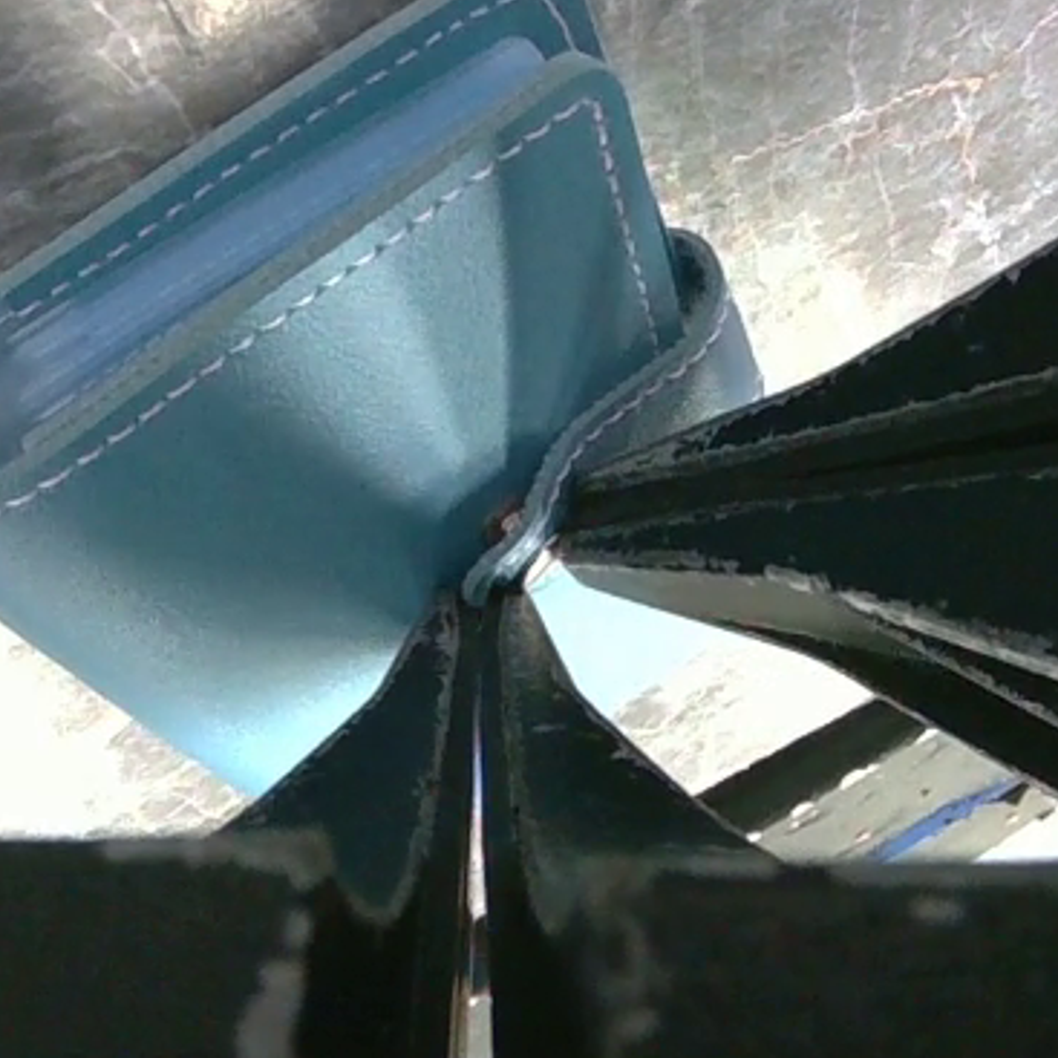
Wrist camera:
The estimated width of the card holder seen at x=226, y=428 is 7.3 centimeters.
